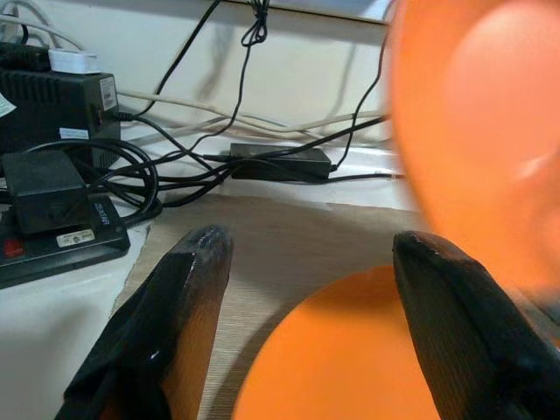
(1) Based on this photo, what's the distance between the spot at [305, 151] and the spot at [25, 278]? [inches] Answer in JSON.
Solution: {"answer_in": 14}
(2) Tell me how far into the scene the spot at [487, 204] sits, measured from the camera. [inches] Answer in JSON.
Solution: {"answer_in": 8}
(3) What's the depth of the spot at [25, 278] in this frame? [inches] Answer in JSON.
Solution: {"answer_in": 10}
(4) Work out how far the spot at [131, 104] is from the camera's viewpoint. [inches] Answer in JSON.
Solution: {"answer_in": 18}
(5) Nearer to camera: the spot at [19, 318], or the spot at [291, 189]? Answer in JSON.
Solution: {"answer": "spot at [19, 318]"}
